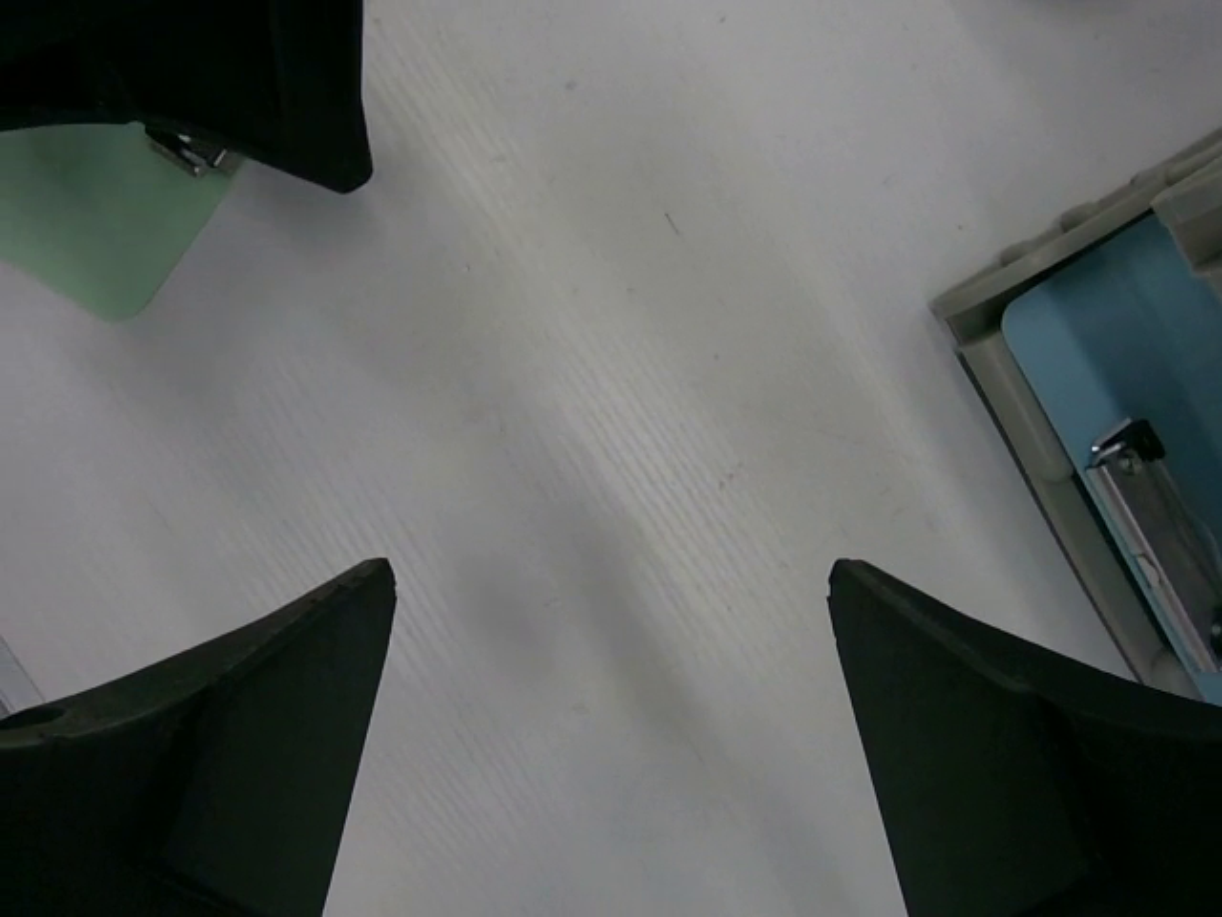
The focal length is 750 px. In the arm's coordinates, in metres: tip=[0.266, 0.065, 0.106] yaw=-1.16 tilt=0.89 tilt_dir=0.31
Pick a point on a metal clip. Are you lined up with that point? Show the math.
Metal clip: pixel (1173, 549)
Going straight down, the gripper lands at: (571, 542)
Offset right in the image ≈ 0.218 m
Offset up in the image ≈ -0.005 m
Image right, in the arm's axes = (cos(yaw), sin(yaw)) = (cos(-1.16), sin(-1.16)) = (0.399, -0.917)
Image up, in the arm's axes = (-sin(yaw), cos(yaw)) = (0.917, 0.399)
Move = offset right × image right + offset up × image up = 0.218 × (0.399, -0.917) + (-0.005) × (0.917, 0.399) = (0.082, -0.202) m
Target = tip + move = (0.266, 0.065) + (0.082, -0.202) = (0.348, -0.137) m
Length of the move = √(0.082² + (-0.202)²) = 0.218 m
Lined up (within 0.02 m)? 0.218 ≥ 0.02, so no
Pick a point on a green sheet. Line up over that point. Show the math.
Green sheet: pixel (100, 218)
Going straight down, the gripper lands at: (571, 542)
Offset right in the image ≈ -0.161 m
Offset up in the image ≈ 0.113 m
Image right, in the arm's axes = (cos(yaw), sin(yaw)) = (cos(-1.16), sin(-1.16)) = (0.399, -0.917)
Image up, in the arm's axes = (-sin(yaw), cos(yaw)) = (0.917, 0.399)
Move = offset right × image right + offset up × image up = -0.161 × (0.399, -0.917) + 0.113 × (0.917, 0.399) = (0.039, 0.193) m
Target = tip + move = (0.266, 0.065) + (0.039, 0.193) = (0.305, 0.258) m
Length of the move = √(0.039² + 0.193²) = 0.197 m
Lined up before the move (within 0.02 m)? 0.197 ≥ 0.02, so no
